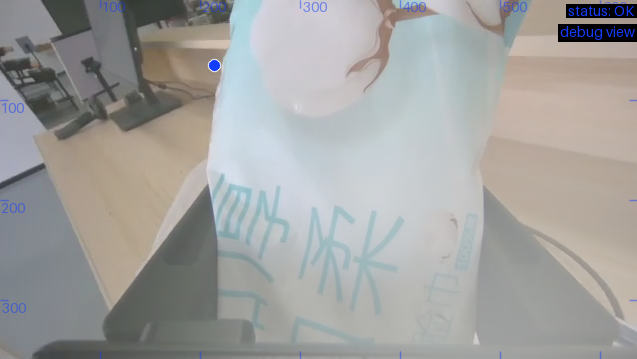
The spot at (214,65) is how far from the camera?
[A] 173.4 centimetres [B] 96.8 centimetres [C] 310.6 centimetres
B
